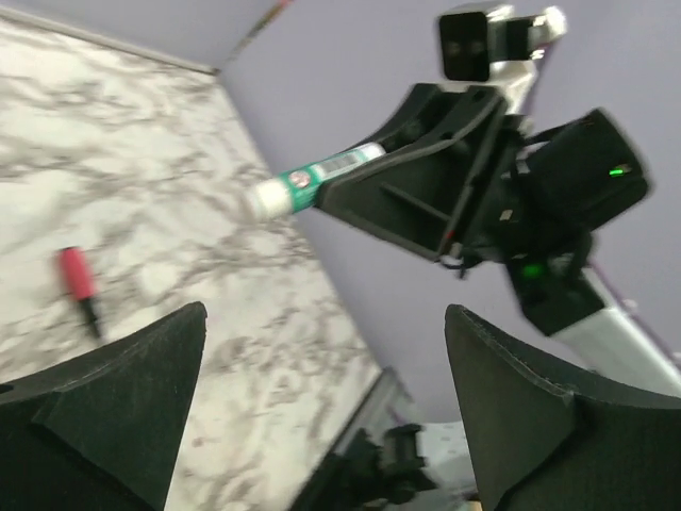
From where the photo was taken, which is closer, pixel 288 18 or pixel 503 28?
pixel 503 28

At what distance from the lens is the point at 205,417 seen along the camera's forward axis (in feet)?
1.604

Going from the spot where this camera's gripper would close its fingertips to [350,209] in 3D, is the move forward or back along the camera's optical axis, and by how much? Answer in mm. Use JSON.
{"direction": "forward", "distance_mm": 50}

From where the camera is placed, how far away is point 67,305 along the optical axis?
0.417 meters

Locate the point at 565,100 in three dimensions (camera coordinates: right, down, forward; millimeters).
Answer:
(365, -263, 680)

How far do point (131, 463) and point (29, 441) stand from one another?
0.116 ft

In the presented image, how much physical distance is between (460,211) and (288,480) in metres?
0.465

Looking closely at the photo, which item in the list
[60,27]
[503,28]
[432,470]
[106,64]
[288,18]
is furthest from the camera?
[288,18]

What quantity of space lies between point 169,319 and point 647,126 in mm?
774

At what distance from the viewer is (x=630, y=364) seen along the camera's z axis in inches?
15.14

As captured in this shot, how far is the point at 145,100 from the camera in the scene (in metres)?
0.657

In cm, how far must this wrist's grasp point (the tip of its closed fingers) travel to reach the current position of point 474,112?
14.6

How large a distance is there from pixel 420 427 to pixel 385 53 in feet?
2.132

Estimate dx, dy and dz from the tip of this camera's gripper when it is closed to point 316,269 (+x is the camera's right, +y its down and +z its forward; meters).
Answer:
(-0.050, 0.000, 0.706)

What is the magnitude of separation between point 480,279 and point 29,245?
0.692 metres

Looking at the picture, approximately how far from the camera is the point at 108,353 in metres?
0.096

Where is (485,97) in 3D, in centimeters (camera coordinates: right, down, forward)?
(7.8, -9.0, 22.8)

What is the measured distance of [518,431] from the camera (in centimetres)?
8.7

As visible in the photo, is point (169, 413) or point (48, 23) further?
point (48, 23)

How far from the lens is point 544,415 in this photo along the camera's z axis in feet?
0.248

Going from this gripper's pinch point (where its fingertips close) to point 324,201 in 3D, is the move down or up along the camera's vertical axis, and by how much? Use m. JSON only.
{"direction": "up", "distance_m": 0.045}

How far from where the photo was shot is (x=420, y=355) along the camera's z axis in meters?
0.877

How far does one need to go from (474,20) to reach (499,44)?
0.021 meters

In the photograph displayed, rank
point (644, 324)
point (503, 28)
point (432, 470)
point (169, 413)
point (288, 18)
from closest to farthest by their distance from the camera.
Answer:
point (169, 413) → point (503, 28) → point (432, 470) → point (644, 324) → point (288, 18)

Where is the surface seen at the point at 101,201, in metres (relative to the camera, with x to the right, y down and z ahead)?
(-0.297, -0.072, 0.506)

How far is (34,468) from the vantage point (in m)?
0.066

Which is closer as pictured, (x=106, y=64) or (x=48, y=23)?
(x=48, y=23)
